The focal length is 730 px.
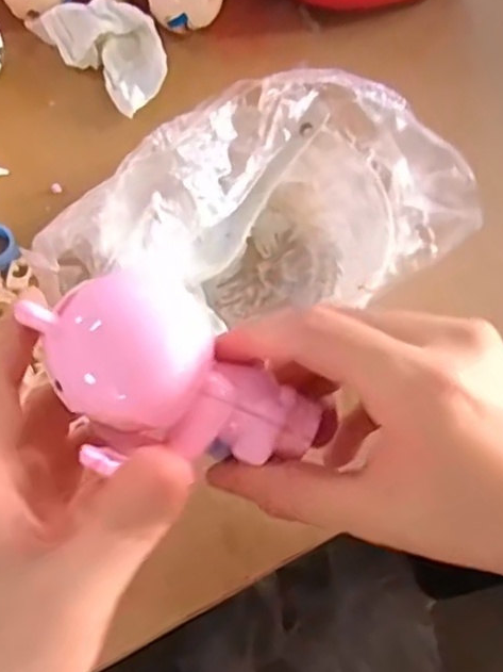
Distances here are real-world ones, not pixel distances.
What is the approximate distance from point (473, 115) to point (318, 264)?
167mm

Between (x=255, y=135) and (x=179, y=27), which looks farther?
(x=179, y=27)

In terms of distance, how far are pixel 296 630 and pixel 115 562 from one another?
1.710 ft

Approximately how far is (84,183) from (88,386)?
237mm

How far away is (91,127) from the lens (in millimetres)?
462

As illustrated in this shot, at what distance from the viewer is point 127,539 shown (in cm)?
19.5

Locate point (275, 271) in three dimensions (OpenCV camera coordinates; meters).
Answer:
(0.012, -0.035, 0.419)

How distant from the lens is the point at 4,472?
21.7cm

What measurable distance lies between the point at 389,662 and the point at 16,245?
19.30 inches

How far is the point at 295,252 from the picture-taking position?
423mm

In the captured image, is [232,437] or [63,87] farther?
[63,87]

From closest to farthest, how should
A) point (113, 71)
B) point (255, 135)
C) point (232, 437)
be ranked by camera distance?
point (232, 437) < point (255, 135) < point (113, 71)

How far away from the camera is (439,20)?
540 millimetres

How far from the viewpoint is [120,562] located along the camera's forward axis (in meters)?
0.20

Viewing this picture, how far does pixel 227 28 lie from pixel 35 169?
0.17 metres

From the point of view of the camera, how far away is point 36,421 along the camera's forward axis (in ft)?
0.85

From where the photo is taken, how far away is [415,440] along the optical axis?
221 mm

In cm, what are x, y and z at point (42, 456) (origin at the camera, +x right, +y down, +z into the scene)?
(-7.5, 4.3, 25.3)

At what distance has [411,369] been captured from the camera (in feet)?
0.71

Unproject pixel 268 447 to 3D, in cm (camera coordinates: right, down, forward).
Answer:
(0.5, 3.7, 24.1)

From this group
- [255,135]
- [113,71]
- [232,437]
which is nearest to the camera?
[232,437]

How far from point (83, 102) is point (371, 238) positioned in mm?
204
